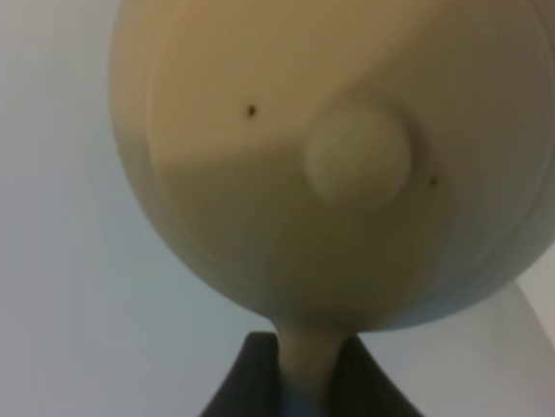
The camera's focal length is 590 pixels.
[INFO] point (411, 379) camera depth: 0.327 m
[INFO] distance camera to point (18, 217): 0.240 m
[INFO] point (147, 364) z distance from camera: 0.278 m
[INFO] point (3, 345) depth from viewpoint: 0.260 m
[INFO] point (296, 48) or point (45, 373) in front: Point (296, 48)
